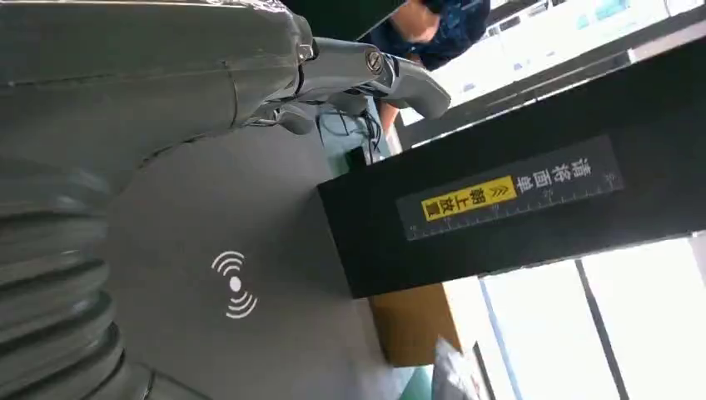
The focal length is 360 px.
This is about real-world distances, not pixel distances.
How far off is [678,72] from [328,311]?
1.196 feet

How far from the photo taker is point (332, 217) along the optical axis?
0.422 meters

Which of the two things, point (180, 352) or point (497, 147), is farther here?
point (497, 147)

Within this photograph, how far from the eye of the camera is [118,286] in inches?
7.84

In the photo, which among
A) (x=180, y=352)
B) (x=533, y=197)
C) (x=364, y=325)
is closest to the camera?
(x=180, y=352)

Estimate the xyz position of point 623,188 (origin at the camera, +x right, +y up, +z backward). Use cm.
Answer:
(21.6, 1.1, -28.8)

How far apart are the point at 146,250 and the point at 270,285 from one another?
0.115m

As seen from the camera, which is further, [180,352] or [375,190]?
[375,190]

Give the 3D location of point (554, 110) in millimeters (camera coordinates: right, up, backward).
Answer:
(168, 79, -304)

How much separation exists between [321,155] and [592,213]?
1.009ft

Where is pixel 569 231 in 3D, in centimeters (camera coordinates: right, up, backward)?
(18.3, -2.6, -31.0)

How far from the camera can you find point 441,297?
451 millimetres

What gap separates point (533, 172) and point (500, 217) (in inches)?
1.98

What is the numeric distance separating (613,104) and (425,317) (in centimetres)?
31.0

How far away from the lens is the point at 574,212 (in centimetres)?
30.6

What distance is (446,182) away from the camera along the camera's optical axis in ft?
1.160

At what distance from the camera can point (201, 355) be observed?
23.3 centimetres

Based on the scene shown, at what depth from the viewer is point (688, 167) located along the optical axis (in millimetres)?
269

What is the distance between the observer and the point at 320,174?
447 mm

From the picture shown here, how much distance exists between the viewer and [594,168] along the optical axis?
296 mm

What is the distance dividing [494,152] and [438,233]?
0.097m

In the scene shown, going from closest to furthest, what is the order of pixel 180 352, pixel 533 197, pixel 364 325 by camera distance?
pixel 180 352
pixel 533 197
pixel 364 325
